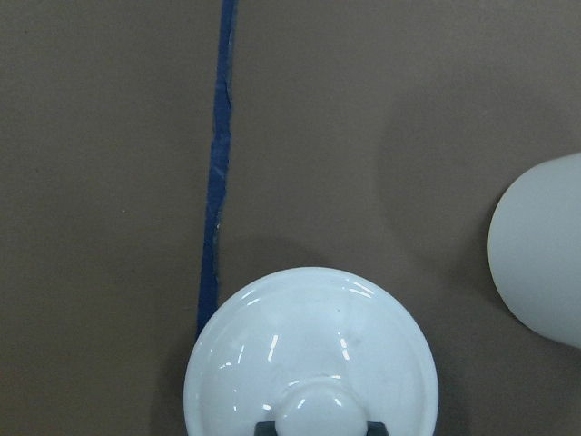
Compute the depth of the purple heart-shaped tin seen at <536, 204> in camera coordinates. No purple heart-shaped tin visible.
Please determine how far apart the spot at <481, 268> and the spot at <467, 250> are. 1.2 cm.
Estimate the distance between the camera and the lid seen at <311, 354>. 16.8 cm.
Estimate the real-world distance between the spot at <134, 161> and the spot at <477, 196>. 17.8 cm.
